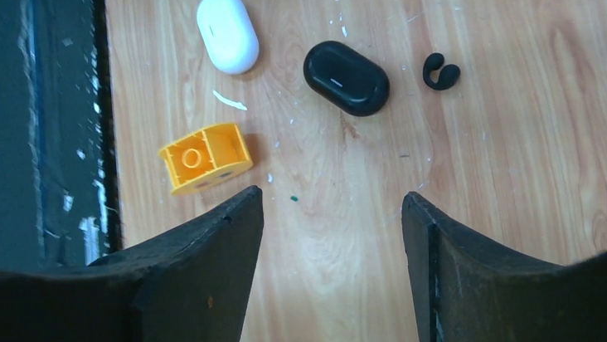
In the camera view, does sliding the dark earbud seen at [450, 73] away from the glossy black oval pod mean moving it right or left? -> right
From the camera's view, to catch the dark earbud seen at [450, 73] before it topples sideways into the glossy black oval pod, put the support on its right or left side? -> left
